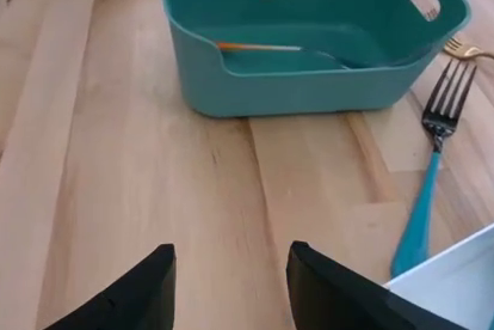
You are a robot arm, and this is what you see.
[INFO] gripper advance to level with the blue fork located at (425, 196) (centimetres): 14
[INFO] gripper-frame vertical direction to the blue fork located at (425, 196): down
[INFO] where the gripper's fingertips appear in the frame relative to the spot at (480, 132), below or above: below
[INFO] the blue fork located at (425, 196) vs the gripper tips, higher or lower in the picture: higher
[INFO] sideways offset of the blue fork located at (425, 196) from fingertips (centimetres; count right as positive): +14
